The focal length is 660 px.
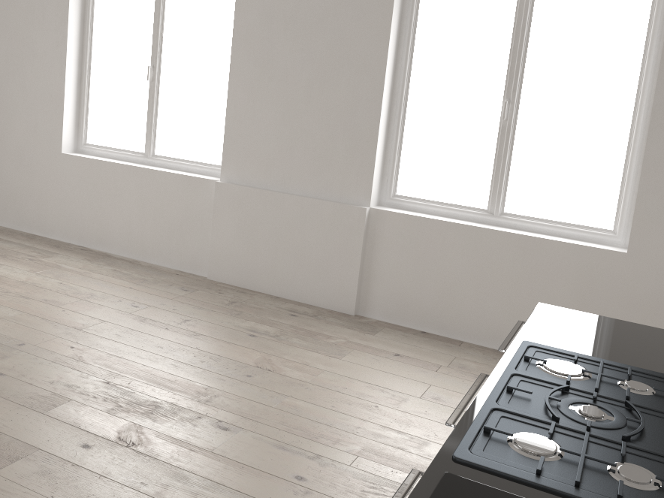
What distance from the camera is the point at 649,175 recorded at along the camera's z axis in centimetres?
408

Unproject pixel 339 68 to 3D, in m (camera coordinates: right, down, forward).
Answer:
(0.06, -1.34, 4.86)

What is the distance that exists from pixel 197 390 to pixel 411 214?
2.05 meters

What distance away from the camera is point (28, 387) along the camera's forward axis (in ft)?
11.1

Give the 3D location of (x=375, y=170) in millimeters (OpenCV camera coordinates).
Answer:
(326, -586, 4895)

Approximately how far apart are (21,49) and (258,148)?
277 cm

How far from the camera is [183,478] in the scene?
277 centimetres

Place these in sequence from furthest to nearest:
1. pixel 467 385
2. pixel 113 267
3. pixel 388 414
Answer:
pixel 113 267
pixel 467 385
pixel 388 414

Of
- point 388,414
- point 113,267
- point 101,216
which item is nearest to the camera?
point 388,414

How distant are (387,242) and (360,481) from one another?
2.30m

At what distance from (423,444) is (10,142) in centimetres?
519

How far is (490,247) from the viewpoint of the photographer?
4.58m

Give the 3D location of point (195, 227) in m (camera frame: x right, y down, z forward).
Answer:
(-1.15, -0.18, 5.65)

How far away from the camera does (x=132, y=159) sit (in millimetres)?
6066

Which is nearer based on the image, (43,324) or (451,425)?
(451,425)

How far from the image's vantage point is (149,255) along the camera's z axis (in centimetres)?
590

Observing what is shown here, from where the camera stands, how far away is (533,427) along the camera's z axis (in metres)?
1.51

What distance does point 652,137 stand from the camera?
13.2 ft

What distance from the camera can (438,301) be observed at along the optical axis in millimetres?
4808

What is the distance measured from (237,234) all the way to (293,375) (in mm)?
1824

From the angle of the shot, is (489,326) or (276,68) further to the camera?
(276,68)

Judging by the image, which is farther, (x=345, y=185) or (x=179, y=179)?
(x=179, y=179)

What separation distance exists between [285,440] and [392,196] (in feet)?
7.78
